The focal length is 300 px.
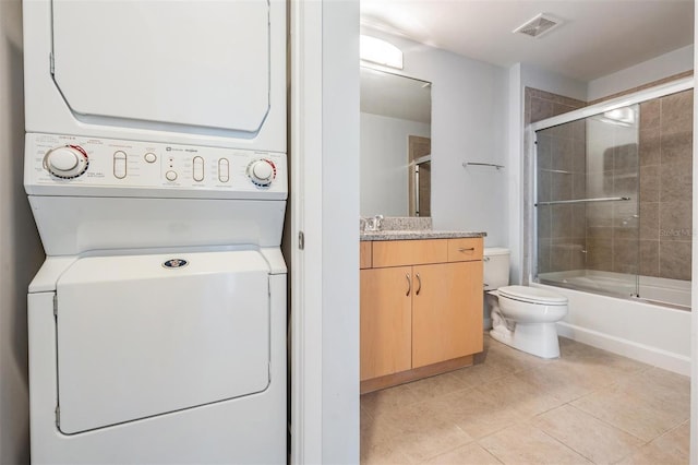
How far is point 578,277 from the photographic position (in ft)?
9.14

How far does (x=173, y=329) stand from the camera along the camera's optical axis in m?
0.80

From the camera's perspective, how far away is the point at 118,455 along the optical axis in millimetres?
766

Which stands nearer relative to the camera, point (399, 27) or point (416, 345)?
point (416, 345)

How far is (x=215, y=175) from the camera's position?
84 centimetres

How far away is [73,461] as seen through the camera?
0.73m

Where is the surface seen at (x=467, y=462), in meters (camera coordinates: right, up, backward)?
(0.46, -0.89, -1.17)

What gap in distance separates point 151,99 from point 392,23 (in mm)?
1953

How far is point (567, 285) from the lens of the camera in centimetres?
260

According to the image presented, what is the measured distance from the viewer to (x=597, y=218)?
2877 mm

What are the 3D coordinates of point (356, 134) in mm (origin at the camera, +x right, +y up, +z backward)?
(22, 303, -941)

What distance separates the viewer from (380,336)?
5.22ft

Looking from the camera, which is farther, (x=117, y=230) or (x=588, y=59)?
(x=588, y=59)

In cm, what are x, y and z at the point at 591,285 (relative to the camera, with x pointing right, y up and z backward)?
(204, -44, -255)

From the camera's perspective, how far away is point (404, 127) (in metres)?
2.32

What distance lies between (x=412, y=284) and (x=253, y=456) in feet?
3.53

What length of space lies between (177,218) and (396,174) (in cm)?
171

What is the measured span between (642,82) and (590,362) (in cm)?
255

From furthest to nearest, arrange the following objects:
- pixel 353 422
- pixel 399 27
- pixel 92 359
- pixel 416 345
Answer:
pixel 399 27 → pixel 416 345 → pixel 353 422 → pixel 92 359

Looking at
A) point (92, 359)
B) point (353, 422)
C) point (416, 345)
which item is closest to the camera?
point (92, 359)

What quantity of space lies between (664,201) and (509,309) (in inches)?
72.7

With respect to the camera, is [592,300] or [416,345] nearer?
[416,345]

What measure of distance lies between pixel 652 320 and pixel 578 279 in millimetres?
737
